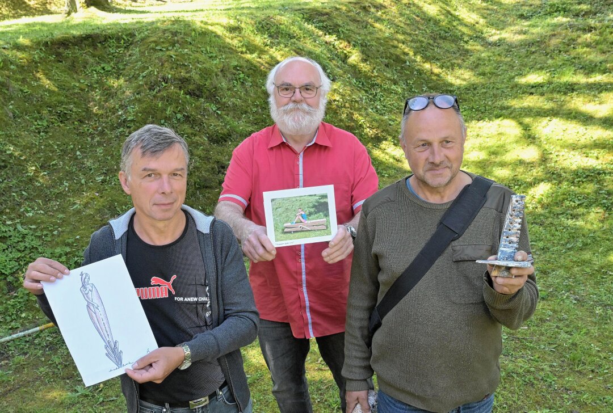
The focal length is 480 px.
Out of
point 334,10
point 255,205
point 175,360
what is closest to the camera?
point 175,360

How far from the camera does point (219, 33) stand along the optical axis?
10.6 metres

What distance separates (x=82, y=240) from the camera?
6684mm

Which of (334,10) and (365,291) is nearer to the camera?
(365,291)

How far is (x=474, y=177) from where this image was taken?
2.52 metres

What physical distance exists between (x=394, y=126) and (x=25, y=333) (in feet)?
27.4

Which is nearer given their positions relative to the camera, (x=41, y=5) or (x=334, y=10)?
(x=334, y=10)

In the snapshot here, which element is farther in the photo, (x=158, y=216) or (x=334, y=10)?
(x=334, y=10)

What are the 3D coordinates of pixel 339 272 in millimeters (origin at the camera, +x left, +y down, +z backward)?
(-223, 447, -3254)

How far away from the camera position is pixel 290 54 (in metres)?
11.1

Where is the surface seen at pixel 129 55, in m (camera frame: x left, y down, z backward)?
(3.55, -3.02, -9.55)

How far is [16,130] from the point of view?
770 centimetres

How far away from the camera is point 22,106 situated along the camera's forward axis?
26.3ft

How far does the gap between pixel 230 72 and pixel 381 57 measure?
17.1 feet

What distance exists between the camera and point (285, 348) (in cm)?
339

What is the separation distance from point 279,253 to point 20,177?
583 cm

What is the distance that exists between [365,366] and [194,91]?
7489 millimetres

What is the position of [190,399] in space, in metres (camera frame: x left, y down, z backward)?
(0.57, 0.96, -2.36)

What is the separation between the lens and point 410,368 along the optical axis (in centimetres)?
240

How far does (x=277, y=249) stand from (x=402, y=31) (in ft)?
44.0

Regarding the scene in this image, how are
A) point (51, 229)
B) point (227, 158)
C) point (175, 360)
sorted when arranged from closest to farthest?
point (175, 360) < point (51, 229) < point (227, 158)

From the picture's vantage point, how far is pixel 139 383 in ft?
7.79

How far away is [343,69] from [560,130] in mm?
5198
